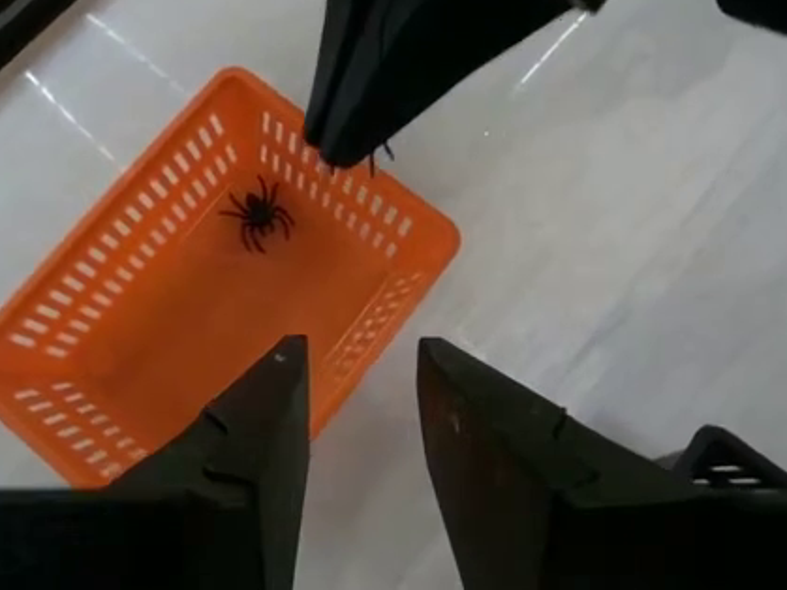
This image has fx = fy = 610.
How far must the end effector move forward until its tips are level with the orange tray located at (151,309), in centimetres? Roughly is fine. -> about 14 cm
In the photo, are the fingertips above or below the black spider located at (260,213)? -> below
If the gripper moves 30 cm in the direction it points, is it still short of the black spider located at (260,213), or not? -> no
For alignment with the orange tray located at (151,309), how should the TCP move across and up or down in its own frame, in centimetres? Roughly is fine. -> 8 cm to the left, 6 cm down
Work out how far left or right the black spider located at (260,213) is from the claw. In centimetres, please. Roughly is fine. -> 3 cm to the left
